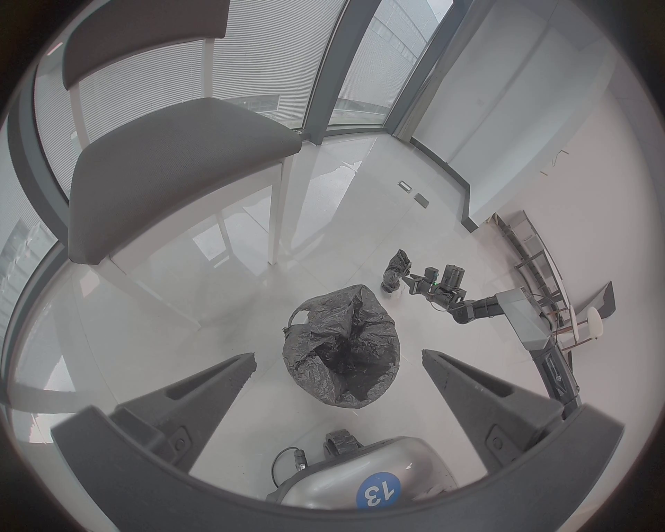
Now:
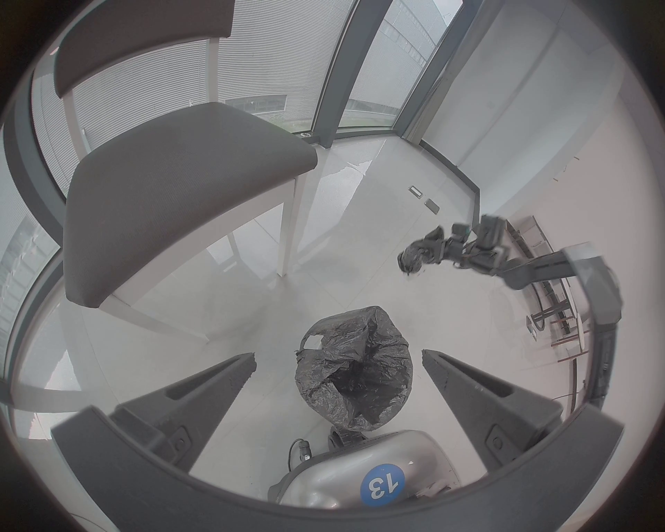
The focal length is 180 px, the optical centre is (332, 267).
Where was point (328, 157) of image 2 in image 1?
[319, 154]
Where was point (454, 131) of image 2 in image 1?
[444, 128]
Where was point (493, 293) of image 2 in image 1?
[485, 286]
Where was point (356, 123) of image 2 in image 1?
[347, 121]
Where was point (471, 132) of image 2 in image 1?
[460, 130]
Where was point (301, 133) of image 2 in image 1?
[292, 130]
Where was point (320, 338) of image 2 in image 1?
[307, 313]
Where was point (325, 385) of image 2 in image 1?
[311, 358]
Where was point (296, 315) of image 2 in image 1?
[286, 302]
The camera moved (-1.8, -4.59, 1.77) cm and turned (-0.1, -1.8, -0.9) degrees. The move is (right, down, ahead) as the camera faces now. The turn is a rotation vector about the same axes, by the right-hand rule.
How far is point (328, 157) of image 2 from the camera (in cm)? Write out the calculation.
Same point in image 1: (319, 154)
Lens distortion: too large to triangulate
Depth ≈ 109.0 cm
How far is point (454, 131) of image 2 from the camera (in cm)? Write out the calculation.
Same point in image 1: (444, 128)
Lens distortion: too large to triangulate
Depth ≈ 168.9 cm
